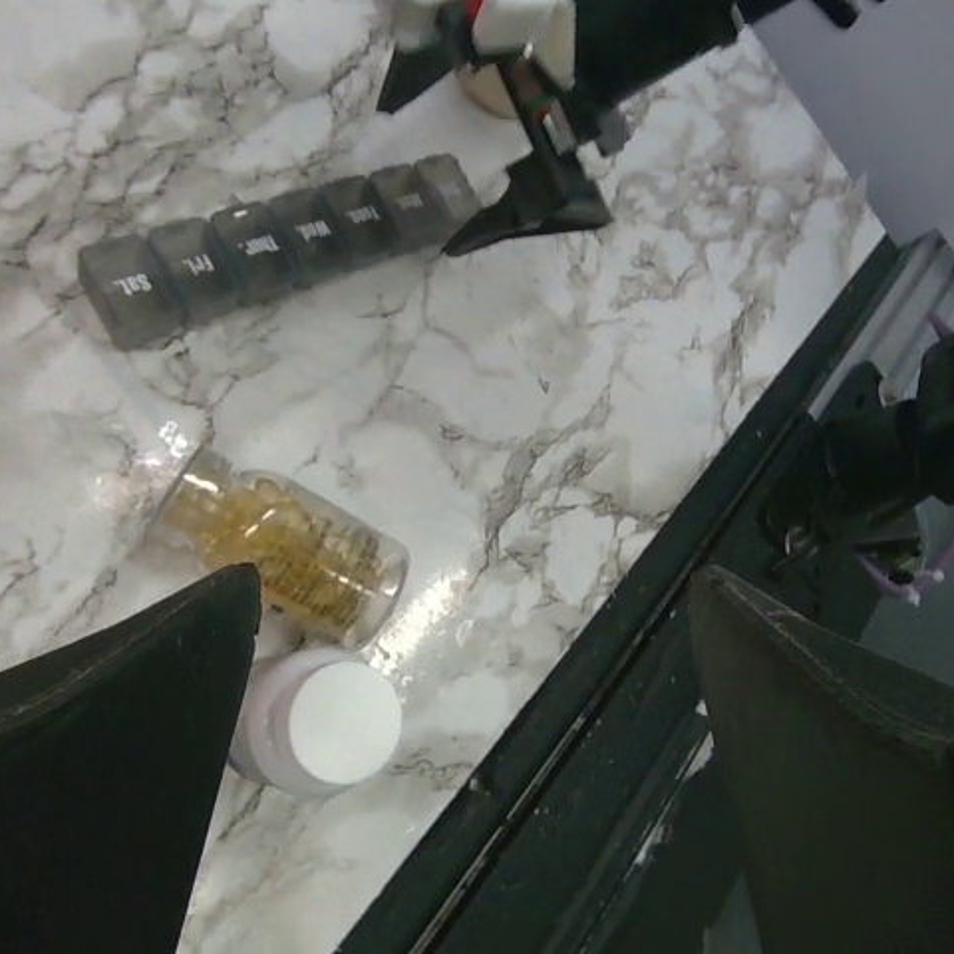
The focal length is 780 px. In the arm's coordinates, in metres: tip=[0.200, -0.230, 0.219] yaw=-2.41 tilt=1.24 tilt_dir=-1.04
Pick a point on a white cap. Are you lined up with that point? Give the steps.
White cap: at (320, 724)
Where the gripper would land if lowered straight down: (276, 651)
Gap right in the picture ≈ 0.009 m
Gap up in the picture ≈ -0.024 m
Picture right, in the arm's axes = (cos(yaw), sin(yaw)) = (cos(-2.41), sin(-2.41)) = (-0.744, -0.668)
Picture up, in the arm's axes = (-sin(yaw), cos(yaw)) = (0.668, -0.744)
Move = gap right × picture right + gap up × picture up = 0.009 × (-0.744, -0.668) + (-0.024) × (0.668, -0.744) = (-0.023, 0.012) m
New position = tip + move = (0.200, -0.230) + (-0.023, 0.012) = (0.177, -0.218) m
Distance to move = √((-0.023)² + 0.012²) = 0.026 m
Lined up (within 0.02 m)? 0.026 ≥ 0.02, so no
